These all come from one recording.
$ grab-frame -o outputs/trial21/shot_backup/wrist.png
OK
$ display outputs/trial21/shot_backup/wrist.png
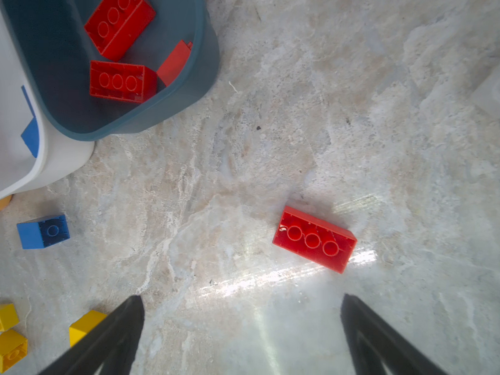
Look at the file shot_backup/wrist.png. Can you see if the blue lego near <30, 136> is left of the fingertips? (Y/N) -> Y
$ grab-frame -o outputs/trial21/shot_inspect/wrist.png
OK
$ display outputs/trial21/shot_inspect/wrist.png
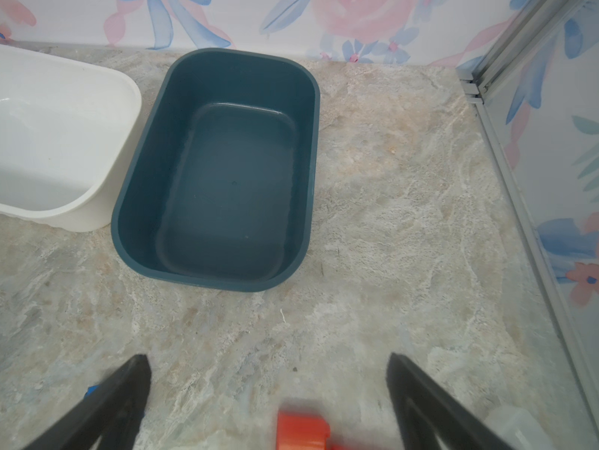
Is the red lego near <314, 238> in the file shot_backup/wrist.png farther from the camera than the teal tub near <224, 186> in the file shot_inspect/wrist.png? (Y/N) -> N
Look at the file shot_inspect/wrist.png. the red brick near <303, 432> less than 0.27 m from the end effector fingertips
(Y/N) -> Y
